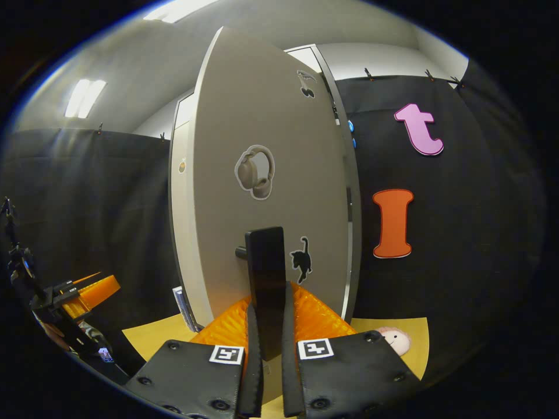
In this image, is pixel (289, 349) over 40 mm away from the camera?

Yes.

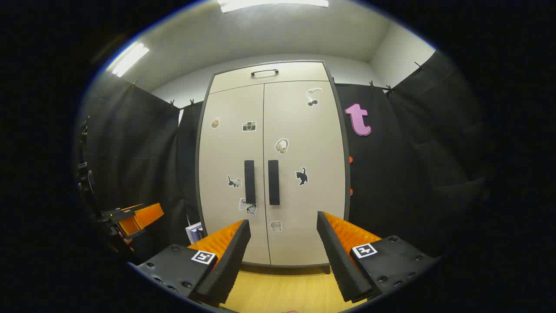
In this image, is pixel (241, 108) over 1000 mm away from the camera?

No.

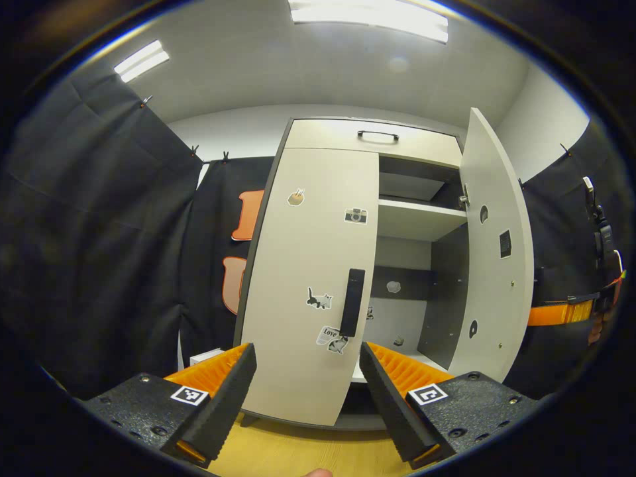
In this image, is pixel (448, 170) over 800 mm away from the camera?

No.

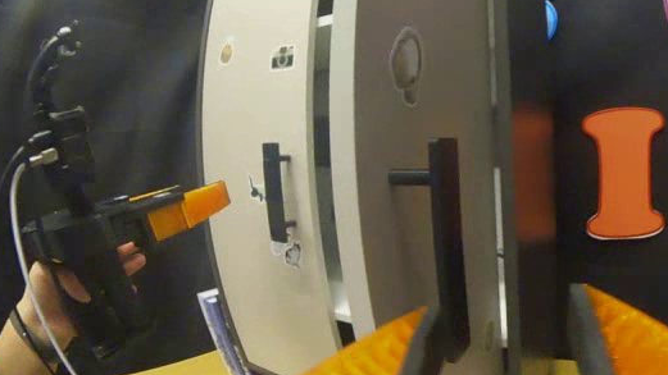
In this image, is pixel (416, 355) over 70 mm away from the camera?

Yes.

